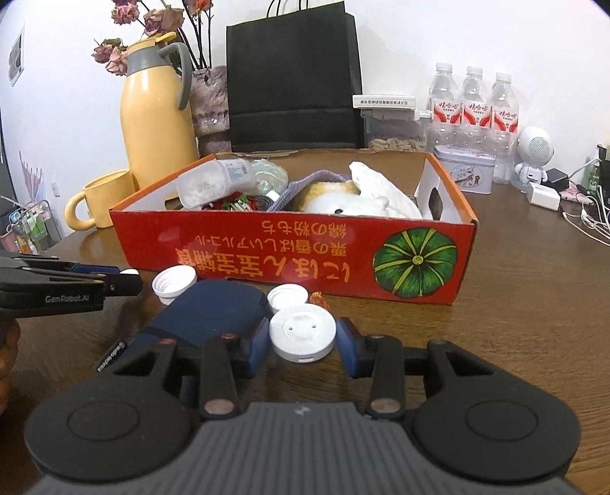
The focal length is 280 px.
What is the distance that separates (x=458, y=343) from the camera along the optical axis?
166mm

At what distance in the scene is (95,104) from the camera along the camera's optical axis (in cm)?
72.2

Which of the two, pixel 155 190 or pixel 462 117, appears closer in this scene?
pixel 155 190

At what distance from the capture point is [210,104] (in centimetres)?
49.8

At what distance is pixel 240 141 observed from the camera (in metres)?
0.530

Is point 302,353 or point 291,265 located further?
point 291,265

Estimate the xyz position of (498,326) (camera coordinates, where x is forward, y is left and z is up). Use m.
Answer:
(0.171, -0.146, -0.054)

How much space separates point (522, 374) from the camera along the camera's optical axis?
0.132 m

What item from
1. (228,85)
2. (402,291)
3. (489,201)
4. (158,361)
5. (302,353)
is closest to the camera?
(158,361)

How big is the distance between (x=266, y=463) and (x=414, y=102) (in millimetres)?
445

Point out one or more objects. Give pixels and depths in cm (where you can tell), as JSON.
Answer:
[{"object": "table", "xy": [534, 305], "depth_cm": 18.1}, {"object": "orange scrap", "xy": [320, 299]}, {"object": "white disc", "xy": [303, 333], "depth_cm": 13.4}, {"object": "case", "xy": [214, 308], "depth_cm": 17.1}, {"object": "box", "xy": [290, 259], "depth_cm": 20.9}]

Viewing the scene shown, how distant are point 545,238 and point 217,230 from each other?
382mm

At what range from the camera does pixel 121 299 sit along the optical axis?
231 millimetres

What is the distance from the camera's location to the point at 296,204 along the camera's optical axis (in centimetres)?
26.0

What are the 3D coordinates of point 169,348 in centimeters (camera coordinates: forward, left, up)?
(8.1, 4.4, -3.0)

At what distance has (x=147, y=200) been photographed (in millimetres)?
289

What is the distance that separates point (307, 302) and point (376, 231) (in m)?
0.077

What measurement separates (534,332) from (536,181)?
433 millimetres
